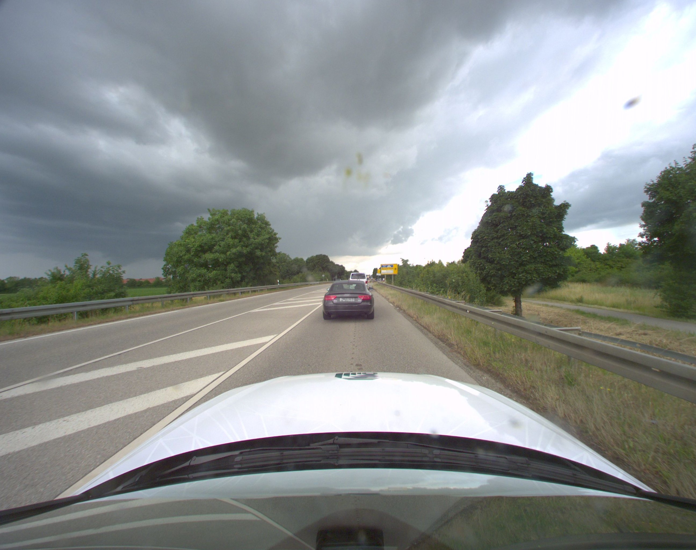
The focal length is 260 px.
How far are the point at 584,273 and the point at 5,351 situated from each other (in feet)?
219

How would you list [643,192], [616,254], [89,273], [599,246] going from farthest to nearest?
[599,246], [616,254], [643,192], [89,273]

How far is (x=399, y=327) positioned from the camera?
758 cm

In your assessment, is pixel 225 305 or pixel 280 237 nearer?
pixel 225 305

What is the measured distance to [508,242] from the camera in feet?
48.2

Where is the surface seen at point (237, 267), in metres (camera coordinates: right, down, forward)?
(-12.33, -0.63, 27.81)

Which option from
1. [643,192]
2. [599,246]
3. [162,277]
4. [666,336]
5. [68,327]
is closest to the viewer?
[68,327]

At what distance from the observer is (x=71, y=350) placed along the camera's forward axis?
5.65 metres

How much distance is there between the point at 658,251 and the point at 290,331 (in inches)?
820

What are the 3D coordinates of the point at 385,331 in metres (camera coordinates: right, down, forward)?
(0.91, 1.58, 7.19)

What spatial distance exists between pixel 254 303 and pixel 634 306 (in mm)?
29855

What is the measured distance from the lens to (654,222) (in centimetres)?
1511

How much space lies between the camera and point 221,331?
24.6 ft

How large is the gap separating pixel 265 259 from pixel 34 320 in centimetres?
2118

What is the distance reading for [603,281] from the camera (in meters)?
41.7

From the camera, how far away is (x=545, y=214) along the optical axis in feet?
46.6

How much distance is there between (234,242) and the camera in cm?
2603

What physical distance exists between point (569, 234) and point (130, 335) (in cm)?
1919

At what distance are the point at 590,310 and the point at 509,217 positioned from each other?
10.8m

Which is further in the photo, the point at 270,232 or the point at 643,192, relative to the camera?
the point at 270,232

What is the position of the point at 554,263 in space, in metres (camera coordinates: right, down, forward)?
(10.68, -0.51, 13.78)

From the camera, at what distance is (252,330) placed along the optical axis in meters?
7.56

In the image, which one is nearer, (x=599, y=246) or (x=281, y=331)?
(x=281, y=331)
